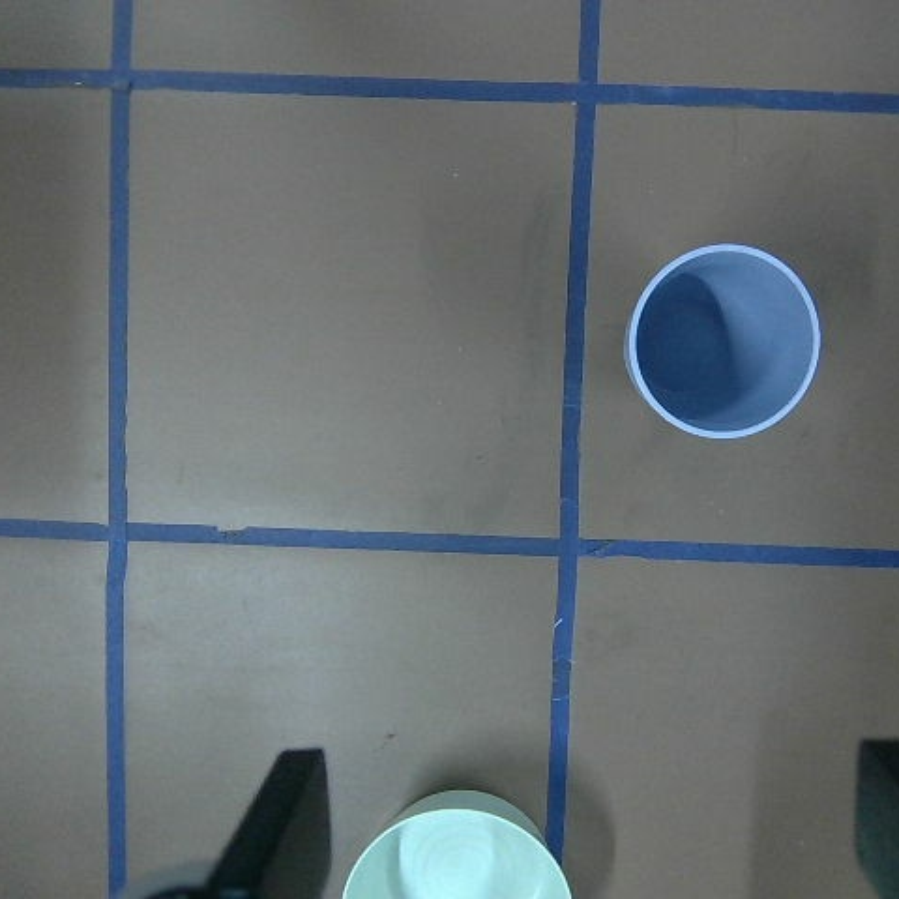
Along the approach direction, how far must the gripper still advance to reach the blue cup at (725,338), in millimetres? 302 millimetres.
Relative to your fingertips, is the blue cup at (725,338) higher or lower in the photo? Higher.
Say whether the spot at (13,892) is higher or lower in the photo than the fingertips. Lower.
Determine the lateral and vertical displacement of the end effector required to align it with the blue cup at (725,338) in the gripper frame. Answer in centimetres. Right: 9.3 centimetres, up: 8.9 centimetres.
